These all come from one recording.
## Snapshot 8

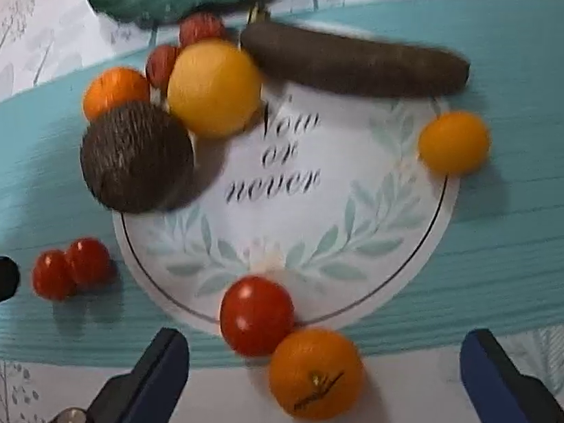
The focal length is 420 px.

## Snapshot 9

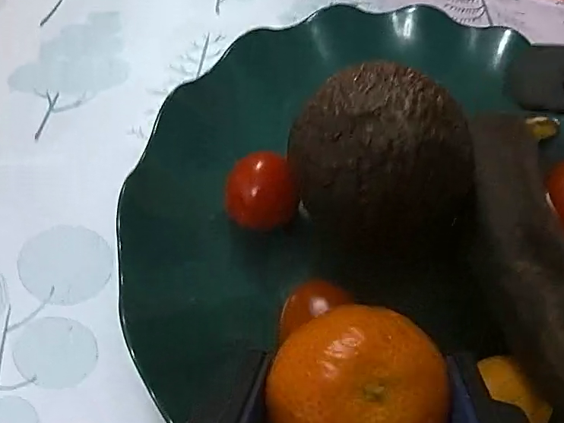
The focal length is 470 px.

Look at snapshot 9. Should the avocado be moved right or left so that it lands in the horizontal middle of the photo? left
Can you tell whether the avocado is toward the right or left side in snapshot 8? left
